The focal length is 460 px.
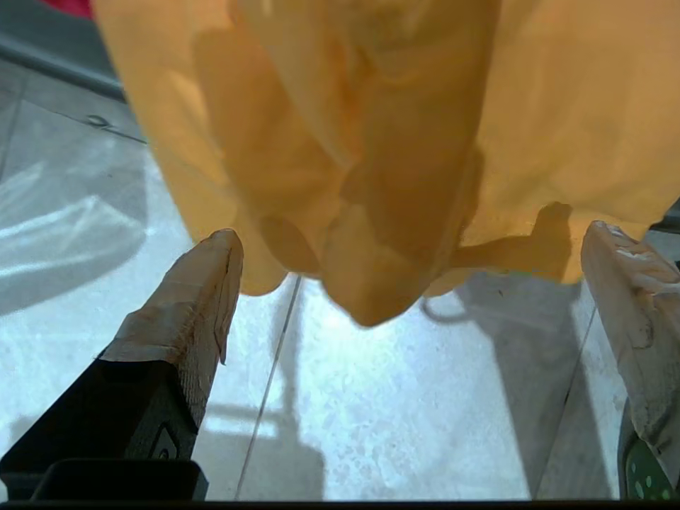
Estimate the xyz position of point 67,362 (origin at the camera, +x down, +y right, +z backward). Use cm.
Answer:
(11.7, -29.7, -52.0)

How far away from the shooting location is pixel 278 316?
0.512 metres

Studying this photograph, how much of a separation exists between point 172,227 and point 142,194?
47mm

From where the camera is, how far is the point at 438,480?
51.4 centimetres

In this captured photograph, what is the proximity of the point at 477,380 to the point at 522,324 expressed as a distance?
0.264 feet

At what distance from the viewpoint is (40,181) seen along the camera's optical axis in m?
0.511

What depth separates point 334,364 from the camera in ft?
1.680

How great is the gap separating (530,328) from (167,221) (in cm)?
42.0

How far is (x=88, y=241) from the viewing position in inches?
20.20

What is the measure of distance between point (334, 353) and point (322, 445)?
10.5 cm

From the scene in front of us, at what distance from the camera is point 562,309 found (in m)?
0.503

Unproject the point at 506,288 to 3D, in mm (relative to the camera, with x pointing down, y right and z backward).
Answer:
(37, 187, -503)

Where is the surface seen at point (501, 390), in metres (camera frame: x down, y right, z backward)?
(0.154, 0.182, -0.508)

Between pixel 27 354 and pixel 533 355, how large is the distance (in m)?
0.560

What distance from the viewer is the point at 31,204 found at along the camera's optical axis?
512 millimetres

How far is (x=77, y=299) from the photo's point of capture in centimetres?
51.6

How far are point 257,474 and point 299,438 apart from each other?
0.206 feet

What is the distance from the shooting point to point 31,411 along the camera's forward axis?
20.62 inches
